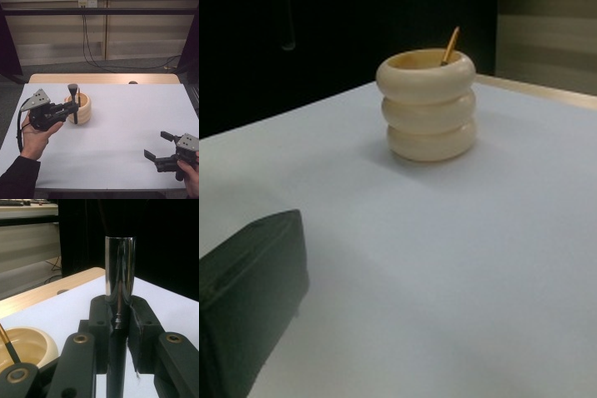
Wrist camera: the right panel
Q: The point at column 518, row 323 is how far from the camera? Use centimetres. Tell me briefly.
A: About 21.1 cm.
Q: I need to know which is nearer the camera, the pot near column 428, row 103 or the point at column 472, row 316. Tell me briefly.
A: The nearer one is the point at column 472, row 316.
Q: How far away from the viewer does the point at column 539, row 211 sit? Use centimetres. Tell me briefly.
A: 29.3 cm, roughly.
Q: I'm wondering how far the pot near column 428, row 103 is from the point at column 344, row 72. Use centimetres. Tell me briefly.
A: My estimate is 77.8 cm.
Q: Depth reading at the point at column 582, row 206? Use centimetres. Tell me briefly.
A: That's 28.9 cm.
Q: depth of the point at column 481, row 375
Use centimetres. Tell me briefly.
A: Estimated at 19.0 cm.
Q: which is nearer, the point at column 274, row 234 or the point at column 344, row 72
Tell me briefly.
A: The point at column 274, row 234 is closer.
